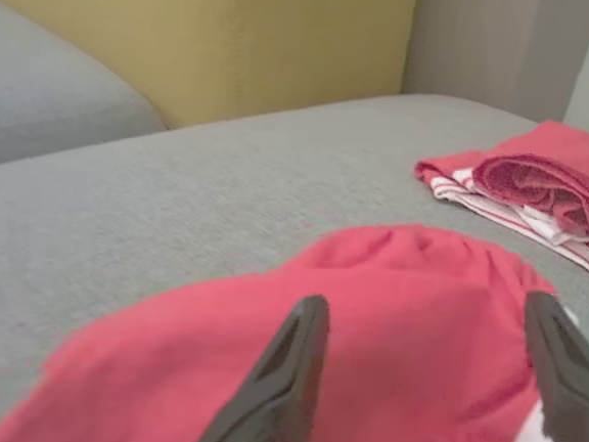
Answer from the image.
Query: How much depth separates point (544, 338) from point (28, 45)?
Result: Around 0.536 meters
Query: Find the real distance, not the image one, between point (572, 358) and point (44, 23).
Result: Around 0.873 meters
Query: What's the range from the camera to point (572, 358)?
Result: Around 0.077 meters
Query: From the camera's point of view, which is nearer: point (57, 192) or point (548, 61)?
Result: Point (57, 192)
Query: Distance from camera: which is greater, point (44, 23) or point (533, 135)?
Result: Point (44, 23)
